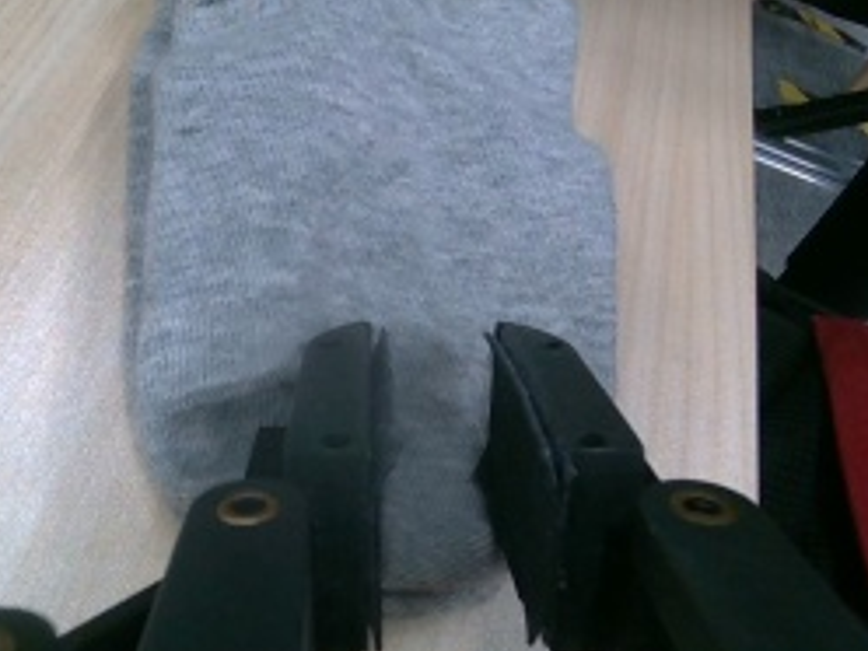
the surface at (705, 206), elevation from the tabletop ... 0.0 inches.
